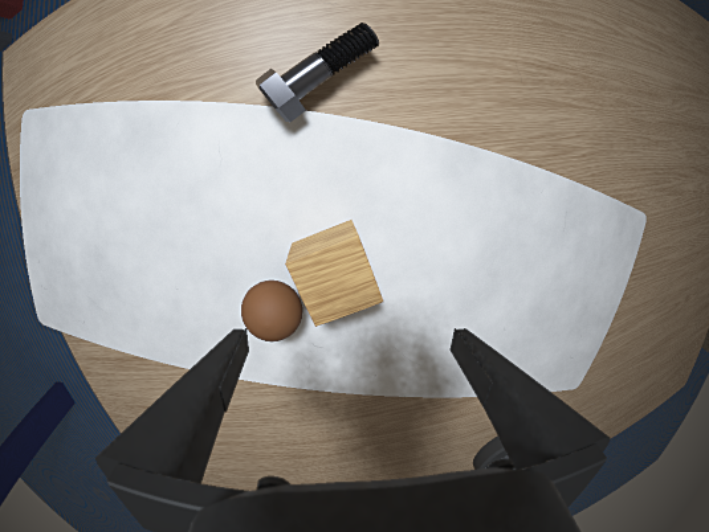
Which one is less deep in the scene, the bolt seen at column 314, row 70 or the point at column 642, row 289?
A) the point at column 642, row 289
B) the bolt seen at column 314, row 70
B) the bolt seen at column 314, row 70

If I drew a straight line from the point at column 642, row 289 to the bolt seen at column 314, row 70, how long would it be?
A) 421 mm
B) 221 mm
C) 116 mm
A) 421 mm

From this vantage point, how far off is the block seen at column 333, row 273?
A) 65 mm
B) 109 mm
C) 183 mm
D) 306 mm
C) 183 mm

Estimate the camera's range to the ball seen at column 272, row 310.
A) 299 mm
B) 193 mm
B) 193 mm

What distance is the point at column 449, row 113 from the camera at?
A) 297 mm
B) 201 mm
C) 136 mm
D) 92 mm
B) 201 mm

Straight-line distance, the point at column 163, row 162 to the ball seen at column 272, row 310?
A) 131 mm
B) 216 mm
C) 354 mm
A) 131 mm

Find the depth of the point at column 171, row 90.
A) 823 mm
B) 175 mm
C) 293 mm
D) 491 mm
B) 175 mm

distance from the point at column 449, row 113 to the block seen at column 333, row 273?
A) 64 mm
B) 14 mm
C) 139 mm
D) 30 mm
C) 139 mm

